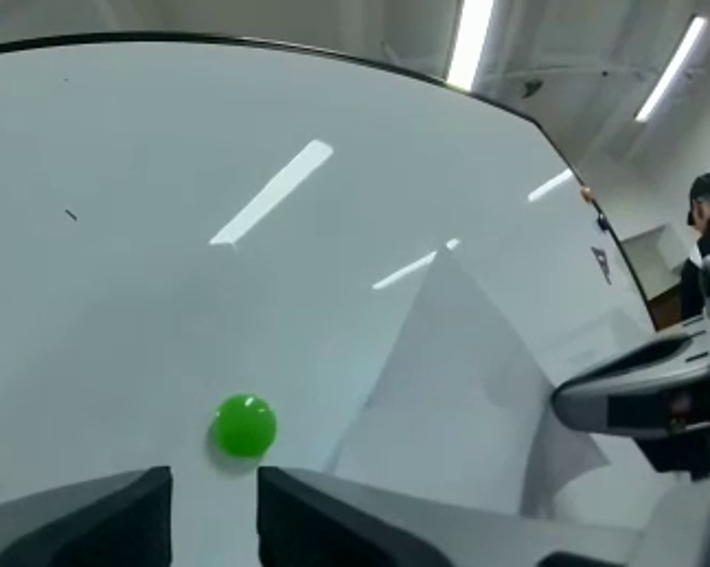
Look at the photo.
How far off is the point at 378,53 from the point at 272,27 (centimeters)? No need to be exact. Just the number.
85
Checking: how far is the point at 378,117 from my camera right now (centimeters)? No need to be exact. Just the number.
36
What distance separates the point at 44,292 from the camera (centimeters)? No need to be exact. Just the number.
12
Need the closer of the point at 27,366 and the point at 55,268 to the camera.
point at 27,366
